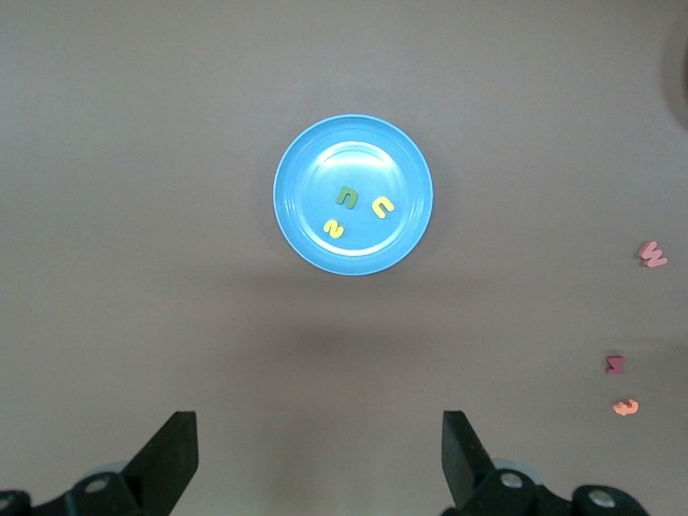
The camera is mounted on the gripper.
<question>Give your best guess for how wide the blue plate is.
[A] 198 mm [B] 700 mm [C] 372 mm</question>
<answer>A</answer>
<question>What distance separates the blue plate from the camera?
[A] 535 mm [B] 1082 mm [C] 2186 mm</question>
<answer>A</answer>
